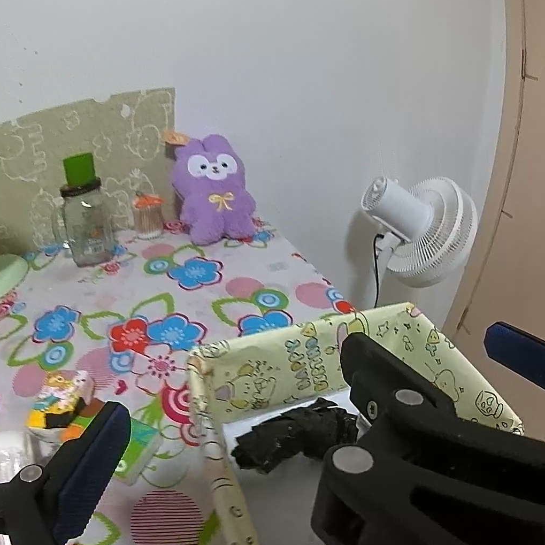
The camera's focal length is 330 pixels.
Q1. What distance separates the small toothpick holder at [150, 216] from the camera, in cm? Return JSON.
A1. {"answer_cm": 56.5}

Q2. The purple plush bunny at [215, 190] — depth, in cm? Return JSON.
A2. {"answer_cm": 53.8}

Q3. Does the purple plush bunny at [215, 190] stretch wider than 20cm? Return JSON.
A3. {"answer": false}

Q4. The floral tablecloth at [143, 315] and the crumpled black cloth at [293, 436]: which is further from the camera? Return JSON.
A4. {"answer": "floral tablecloth"}

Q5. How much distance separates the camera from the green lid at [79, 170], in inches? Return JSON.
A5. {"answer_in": 16.9}

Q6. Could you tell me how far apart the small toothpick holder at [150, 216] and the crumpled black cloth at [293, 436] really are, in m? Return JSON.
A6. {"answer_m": 0.483}

